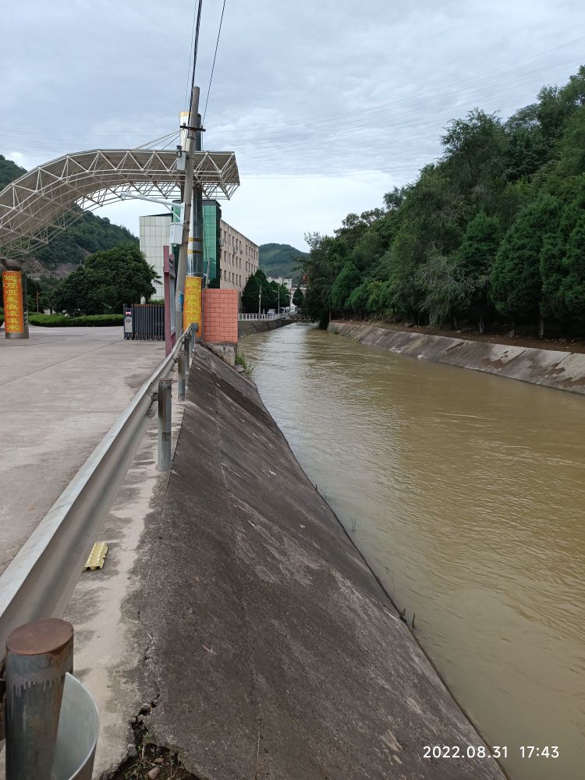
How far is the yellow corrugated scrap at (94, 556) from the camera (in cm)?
298.2
